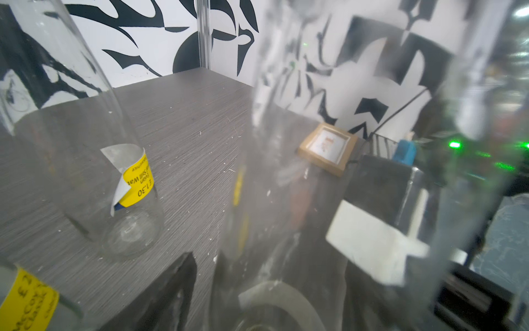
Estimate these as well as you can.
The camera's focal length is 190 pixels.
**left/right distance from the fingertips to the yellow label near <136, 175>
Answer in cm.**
12.3 cm left

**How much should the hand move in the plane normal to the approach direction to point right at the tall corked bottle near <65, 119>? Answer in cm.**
13.8 cm left, then 5.4 cm up

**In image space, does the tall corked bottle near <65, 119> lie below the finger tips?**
no

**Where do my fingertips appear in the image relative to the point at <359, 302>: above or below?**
above

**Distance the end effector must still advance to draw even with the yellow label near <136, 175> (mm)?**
83 mm

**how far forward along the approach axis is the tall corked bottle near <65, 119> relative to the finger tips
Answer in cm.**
6.0 cm

